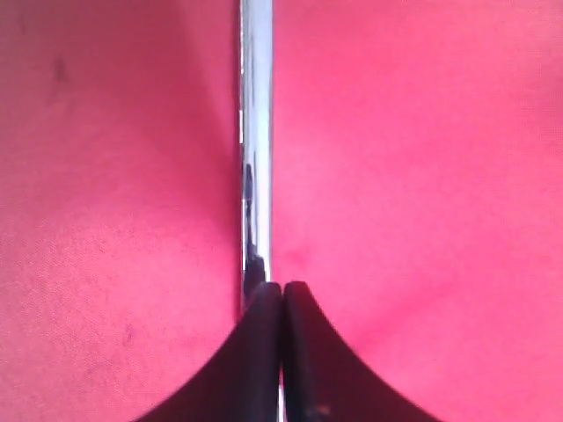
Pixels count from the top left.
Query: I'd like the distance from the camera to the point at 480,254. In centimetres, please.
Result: 15.3 cm
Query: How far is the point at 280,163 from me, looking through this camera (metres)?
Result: 0.135 m
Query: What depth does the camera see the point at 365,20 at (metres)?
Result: 0.140 m
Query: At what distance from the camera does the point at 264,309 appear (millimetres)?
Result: 98 mm
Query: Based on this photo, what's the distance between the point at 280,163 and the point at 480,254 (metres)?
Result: 0.078 m
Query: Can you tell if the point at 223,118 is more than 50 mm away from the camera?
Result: Yep
